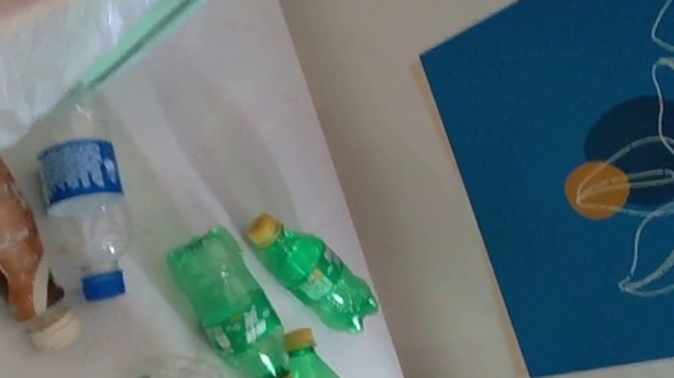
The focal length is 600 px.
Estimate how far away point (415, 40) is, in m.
0.740
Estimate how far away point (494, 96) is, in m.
0.689
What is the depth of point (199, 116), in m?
0.607
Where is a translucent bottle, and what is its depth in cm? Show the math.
Position in the image: (79, 167)
Opposite edges: (47, 204), (122, 189)
Apparent size = √((122 − 47)² + (204 − 189)²) = 76 px
Real size ≈ 5.3 cm
Depth = focal length × real size / apparent size = 600 × 5.3 / 76 = 41.8 cm
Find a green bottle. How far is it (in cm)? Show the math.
Position in the image: (305, 266)
Opposite edges: (292, 291), (331, 250)
Apparent size = √((331 − 292)² + (291 − 250)²) = 57 px
Real size ≈ 5.6 cm
Depth = focal length × real size / apparent size = 600 × 5.6 / 57 = 58.9 cm
